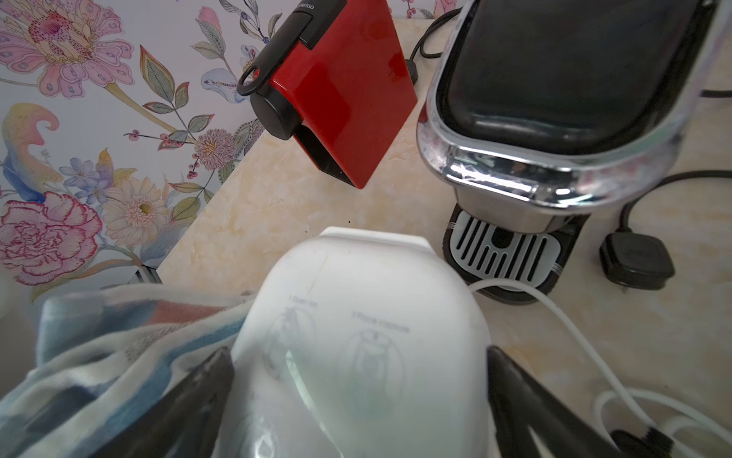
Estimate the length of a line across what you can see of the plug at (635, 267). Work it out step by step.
Physical size ≈ 4.8 cm
Edge pixels: (632, 287), (642, 234)
Size in the image = √((642 - 632)² + (287 - 234)²) = 54 px
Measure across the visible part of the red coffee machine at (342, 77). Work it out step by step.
Physical size ≈ 21.6 cm
Edge pixels: (278, 30), (403, 122)
Size in the image = √((403 - 278)² + (122 - 30)²) = 155 px
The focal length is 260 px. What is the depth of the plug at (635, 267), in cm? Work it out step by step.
Distance = focal length · physical size / size in the image = 260 · 4.8 / 54 = 23.1 cm
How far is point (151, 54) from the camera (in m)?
0.447
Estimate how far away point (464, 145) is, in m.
0.115
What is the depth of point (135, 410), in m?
0.091
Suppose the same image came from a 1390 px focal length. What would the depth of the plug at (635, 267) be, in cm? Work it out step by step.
Distance = focal length · physical size / size in the image = 1390 · 4.8 / 54 = 123.6 cm
